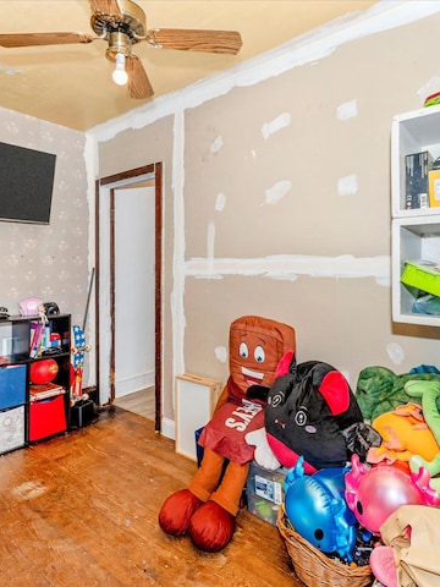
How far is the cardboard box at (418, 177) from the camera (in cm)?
157.9
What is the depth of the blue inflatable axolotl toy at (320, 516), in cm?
148.1
